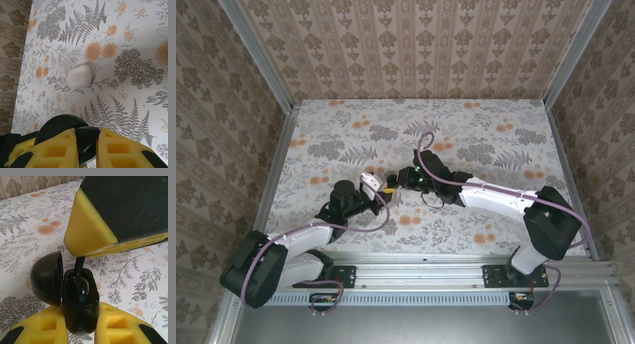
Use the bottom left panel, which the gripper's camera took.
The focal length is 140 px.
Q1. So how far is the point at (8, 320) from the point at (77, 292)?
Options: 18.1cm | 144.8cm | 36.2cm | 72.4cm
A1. 18.1cm

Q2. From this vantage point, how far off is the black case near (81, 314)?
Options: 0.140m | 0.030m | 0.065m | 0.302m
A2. 0.065m

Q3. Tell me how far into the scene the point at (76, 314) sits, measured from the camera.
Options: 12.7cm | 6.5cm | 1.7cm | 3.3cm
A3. 6.5cm

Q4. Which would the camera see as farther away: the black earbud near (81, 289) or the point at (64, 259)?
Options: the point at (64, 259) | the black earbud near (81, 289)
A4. the point at (64, 259)

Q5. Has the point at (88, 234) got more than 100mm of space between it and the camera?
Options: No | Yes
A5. No

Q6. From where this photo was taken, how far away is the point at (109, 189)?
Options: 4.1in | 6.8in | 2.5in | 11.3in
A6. 2.5in

